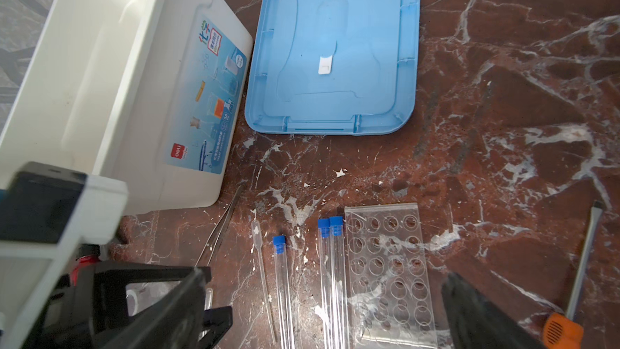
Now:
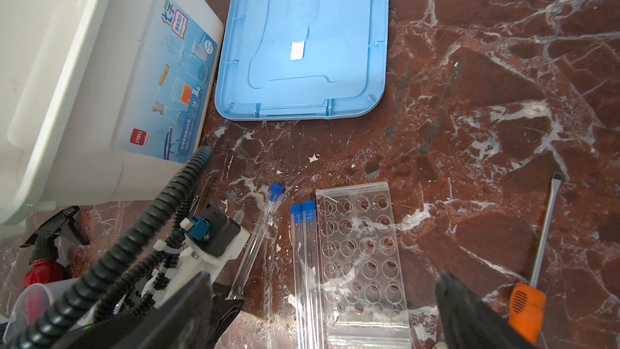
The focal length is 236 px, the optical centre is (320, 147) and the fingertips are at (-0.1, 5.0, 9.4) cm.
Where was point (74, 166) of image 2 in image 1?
[125, 180]
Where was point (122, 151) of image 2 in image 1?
[164, 165]
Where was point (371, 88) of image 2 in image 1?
[399, 105]
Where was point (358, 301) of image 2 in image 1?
[385, 317]
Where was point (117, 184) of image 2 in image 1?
[160, 194]
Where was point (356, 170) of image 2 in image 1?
[383, 187]
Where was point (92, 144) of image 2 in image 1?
[139, 159]
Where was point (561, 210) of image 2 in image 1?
[601, 241]
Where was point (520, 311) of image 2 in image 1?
[555, 342]
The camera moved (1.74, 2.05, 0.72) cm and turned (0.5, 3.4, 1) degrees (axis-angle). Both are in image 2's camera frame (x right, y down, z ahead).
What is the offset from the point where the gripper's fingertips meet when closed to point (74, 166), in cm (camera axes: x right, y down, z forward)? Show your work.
In image 1: (125, 180)
Lens distortion: small
With the camera's turn undone = (125, 180) rotated by (-0.5, -3.4, -1) degrees = (101, 188)
Disparity in x = 101 - 74 = 27 px
Pixels from centre = 101 - 320 = -219 px
Depth = (focal length * move right - pixels from centre * move ahead) / disparity = (236 * 1.74 - (-219) * 0.72) / 27 = (410.64 - (-157.68)) / 27 = 568.32 / 27 = 21.0 cm
Right of the camera = (x - centre x) * depth / focal length = (74 - 320) * 21.0 / 236 = -21.9 cm
Down from the camera = (y - centre y) * depth / focal length = (166 - 147) * 21.0 / 236 = 1.7 cm
From the fingertips = (right, down, depth) - fingertips = (-21.9, 1.7, 21.0) - (-0.1, 5.0, 9.4) = (-21.8, -3.3, 11.6) cm
Between the fingers? no
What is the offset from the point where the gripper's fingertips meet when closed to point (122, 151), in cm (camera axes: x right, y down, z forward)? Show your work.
In image 1: (164, 165)
Lens distortion: small
With the camera's turn undone = (164, 165) rotated by (-0.5, -3.4, -1) degrees = (143, 171)
Disparity in x = 143 - 122 = 21 px
Pixels from centre = 143 - 320 = -177 px
Depth = (focal length * move right - pixels from centre * move ahead) / disparity = (236 * 1.74 - (-177) * 0.72) / 21 = (410.64 - (-127.44)) / 21 = 538.08 / 21 = 25.6 cm
Right of the camera = (x - centre x) * depth / focal length = (122 - 320) * 25.6 / 236 = -21.5 cm
Down from the camera = (y - centre y) * depth / focal length = (151 - 147) * 25.6 / 236 = 0.4 cm
From the fingertips = (right, down, depth) - fingertips = (-21.5, 0.4, 25.6) - (-0.1, 5.0, 9.4) = (-21.4, -4.6, 16.2) cm
Between the fingers? no
